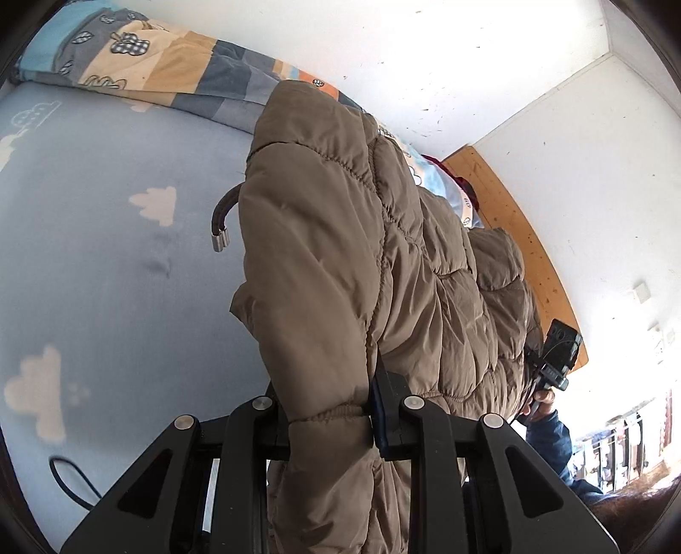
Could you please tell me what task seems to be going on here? Someone seems to be handling a puffy garment over a bed with grippers, perhaps to fold or spread it out.
Give the depth of the wooden headboard at (524,239) relative to the camera. 102.5cm
Is the spot at (476,95) further away from the camera than the spot at (229,390)? Yes or no? Yes
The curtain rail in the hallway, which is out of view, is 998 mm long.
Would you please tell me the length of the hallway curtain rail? 998 mm
closer one? the spot at (313,104) / the spot at (511,99) The spot at (313,104)
I'd like the distance from the camera to the spot at (499,148). 113.7cm
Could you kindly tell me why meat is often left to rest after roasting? Resting helps the meat keep more of its juices when it is sliced.
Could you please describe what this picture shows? A black gripper holds a brownish quilted, puffy garment above a bed with a blue cloud-patterned sheet, while a person's hand and another black device are visible on the right.
